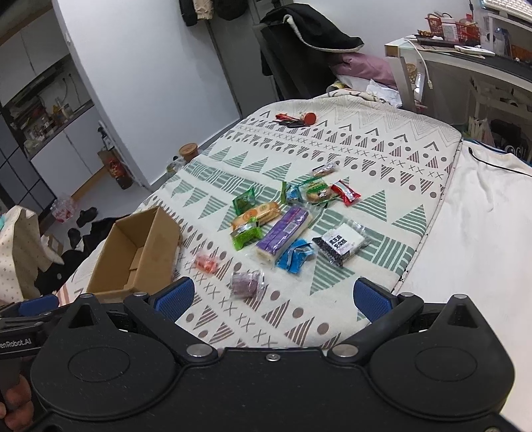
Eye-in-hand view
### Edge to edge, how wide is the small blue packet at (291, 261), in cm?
3.4 centimetres

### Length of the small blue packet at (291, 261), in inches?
2.2 inches

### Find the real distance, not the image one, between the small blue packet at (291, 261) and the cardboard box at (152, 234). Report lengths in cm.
25.9 centimetres

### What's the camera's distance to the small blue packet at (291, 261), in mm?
385 millimetres

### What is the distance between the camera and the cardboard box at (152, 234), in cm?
42.6 centimetres

